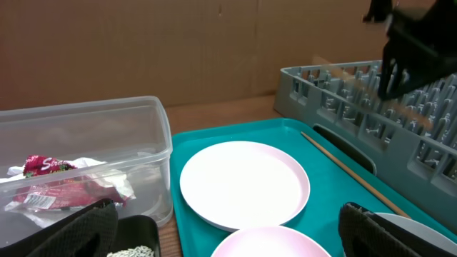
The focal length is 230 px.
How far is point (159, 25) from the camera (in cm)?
51.4
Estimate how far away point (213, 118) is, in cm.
55.6
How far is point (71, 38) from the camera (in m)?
0.47
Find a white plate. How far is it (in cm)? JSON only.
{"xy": [245, 181], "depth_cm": 35.8}
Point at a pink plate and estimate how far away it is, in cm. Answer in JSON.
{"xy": [275, 241], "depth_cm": 23.3}
